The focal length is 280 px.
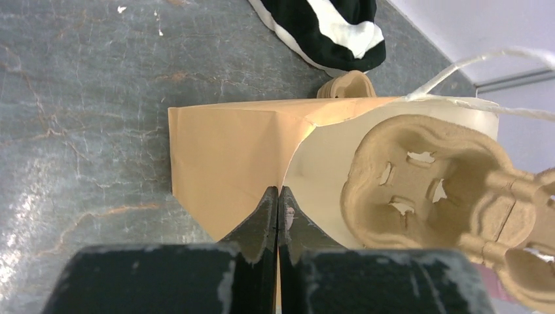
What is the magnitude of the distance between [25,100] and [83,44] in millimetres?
84

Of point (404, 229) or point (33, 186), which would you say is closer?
point (404, 229)

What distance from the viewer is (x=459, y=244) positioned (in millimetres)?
193

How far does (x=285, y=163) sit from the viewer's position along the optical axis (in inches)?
5.68

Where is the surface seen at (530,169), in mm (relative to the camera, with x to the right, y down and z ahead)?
(660, 31, 745)

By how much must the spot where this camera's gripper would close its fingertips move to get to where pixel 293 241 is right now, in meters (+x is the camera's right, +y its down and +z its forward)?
(0.005, 0.005, -0.069)

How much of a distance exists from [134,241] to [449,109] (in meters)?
0.362

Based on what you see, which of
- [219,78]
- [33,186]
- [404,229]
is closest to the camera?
[404,229]

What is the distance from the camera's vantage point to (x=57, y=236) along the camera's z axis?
0.959ft

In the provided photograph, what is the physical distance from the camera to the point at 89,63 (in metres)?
0.314

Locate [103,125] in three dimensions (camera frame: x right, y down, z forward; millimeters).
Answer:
(-203, -37, 319)

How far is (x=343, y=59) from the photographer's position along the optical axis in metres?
0.466

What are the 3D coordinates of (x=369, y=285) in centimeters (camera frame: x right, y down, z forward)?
(1.0, 1.4, 3.1)

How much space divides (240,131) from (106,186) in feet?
0.738

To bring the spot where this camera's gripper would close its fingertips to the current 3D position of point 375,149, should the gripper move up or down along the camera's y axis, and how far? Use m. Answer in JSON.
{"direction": "up", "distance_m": 0.024}

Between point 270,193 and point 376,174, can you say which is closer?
point 270,193

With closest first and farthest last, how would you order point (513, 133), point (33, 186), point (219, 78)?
1. point (33, 186)
2. point (219, 78)
3. point (513, 133)

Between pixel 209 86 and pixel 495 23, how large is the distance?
693mm

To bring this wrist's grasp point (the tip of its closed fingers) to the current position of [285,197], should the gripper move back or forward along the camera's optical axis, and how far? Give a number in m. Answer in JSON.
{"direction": "back", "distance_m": 0.025}

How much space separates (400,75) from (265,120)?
0.585 m

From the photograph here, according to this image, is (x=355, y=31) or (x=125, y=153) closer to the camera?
(x=125, y=153)

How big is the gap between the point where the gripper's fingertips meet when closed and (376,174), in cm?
8.6

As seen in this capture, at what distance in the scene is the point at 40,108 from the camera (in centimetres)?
28.9

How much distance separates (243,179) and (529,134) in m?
0.920

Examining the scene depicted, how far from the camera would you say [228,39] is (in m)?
0.411

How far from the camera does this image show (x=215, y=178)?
0.219 metres

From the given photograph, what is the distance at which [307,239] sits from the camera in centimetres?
8.2
